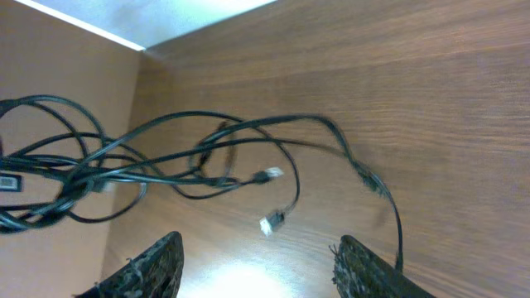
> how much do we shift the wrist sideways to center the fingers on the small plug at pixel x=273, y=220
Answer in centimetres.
right 1.5 cm
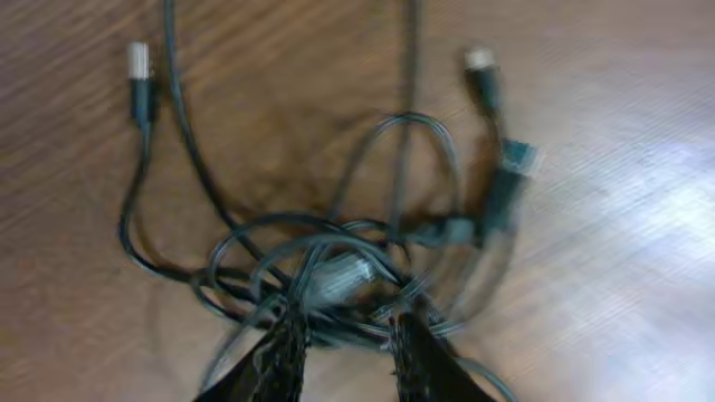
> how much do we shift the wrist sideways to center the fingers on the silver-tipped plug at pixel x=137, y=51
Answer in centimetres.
left 8.9 cm
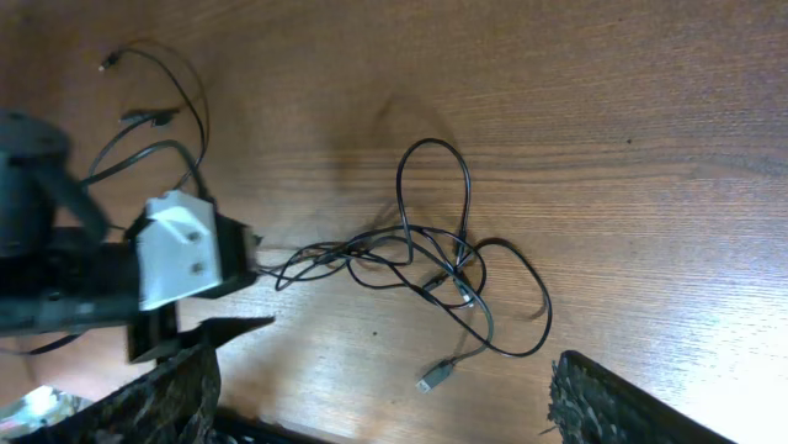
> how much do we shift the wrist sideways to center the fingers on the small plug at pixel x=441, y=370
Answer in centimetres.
right 4.7 cm
